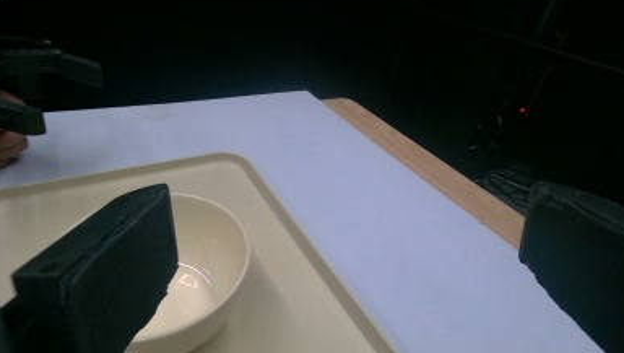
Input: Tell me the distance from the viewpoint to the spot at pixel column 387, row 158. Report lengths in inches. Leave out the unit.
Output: 19.7
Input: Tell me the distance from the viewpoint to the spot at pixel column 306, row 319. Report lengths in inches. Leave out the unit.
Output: 10.7
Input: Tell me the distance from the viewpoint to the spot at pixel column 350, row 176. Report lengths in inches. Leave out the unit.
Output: 17.8
